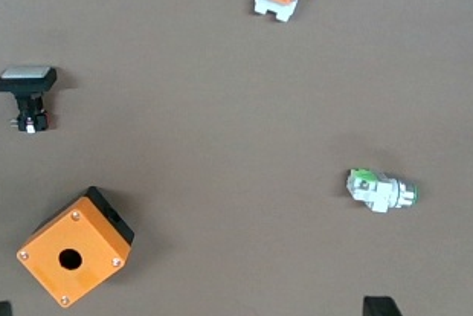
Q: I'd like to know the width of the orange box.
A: 9.5 centimeters
